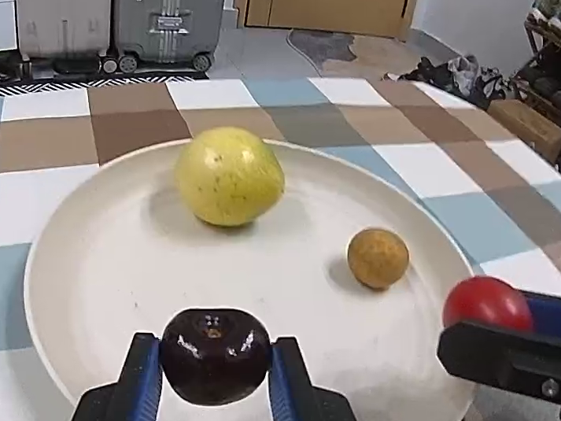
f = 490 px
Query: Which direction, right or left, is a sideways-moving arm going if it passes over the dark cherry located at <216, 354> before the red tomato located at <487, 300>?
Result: right
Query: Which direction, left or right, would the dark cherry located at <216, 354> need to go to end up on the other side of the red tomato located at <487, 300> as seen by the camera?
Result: right
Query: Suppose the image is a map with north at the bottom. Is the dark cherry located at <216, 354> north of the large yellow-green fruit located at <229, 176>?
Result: yes
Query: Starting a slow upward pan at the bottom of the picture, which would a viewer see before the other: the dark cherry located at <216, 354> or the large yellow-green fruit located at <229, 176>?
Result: the dark cherry
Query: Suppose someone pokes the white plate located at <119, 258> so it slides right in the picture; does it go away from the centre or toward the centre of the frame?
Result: toward the centre
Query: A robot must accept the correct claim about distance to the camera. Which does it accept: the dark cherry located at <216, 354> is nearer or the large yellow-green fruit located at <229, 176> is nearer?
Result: the dark cherry is nearer
